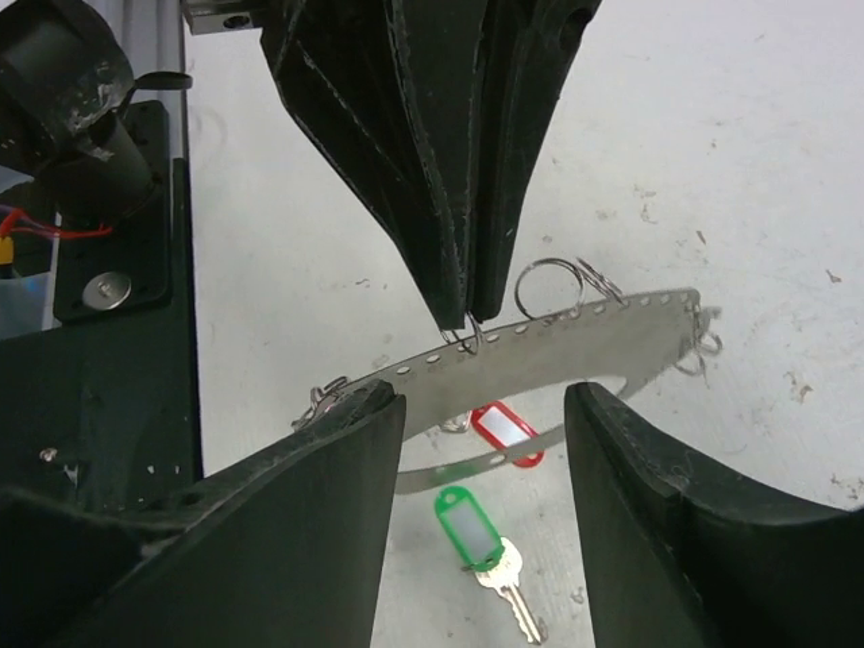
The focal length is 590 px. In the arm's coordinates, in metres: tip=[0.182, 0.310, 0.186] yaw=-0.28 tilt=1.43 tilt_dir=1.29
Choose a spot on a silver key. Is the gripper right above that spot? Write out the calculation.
Silver key: pixel (500, 577)
Where the gripper would land: (483, 545)
Gap right in the picture: about 0.010 m
Gap up in the picture: about -0.015 m
Picture right, in the arm's axes = (cos(yaw), sin(yaw)) = (cos(-0.28), sin(-0.28)) = (0.961, -0.276)
Picture up, in the arm's axes = (-sin(yaw), cos(yaw)) = (0.276, 0.961)
Move = gap right * picture right + gap up * picture up = 0.010 * (0.961, -0.276) + (-0.015) * (0.276, 0.961) = (0.005, -0.017) m
Target = tip + move = (0.182, 0.310) + (0.005, -0.017) = (0.187, 0.293) m
Distance to move = sqrt(0.005^2 + (-0.017)^2) = 0.018 m
Lined up (within 0.02 m)? 0.018 < 0.02, so yes
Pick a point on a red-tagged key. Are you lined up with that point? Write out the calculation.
Red-tagged key: pixel (496, 421)
Where the gripper would land: (483, 545)
Gap right in the picture: about 0.007 m
Gap up in the picture: about 0.070 m
Picture right, in the arm's axes = (cos(yaw), sin(yaw)) = (cos(-0.28), sin(-0.28)) = (0.961, -0.276)
Picture up, in the arm's axes = (-sin(yaw), cos(yaw)) = (0.276, 0.961)
Move = gap right * picture right + gap up * picture up = 0.007 * (0.961, -0.276) + 0.070 * (0.276, 0.961) = (0.026, 0.065) m
Target = tip + move = (0.182, 0.310) + (0.026, 0.065) = (0.208, 0.375) m
Distance to move = sqrt(0.026^2 + 0.065^2) = 0.070 m
Lined up (within 0.02 m)? 0.070 >= 0.02, so no
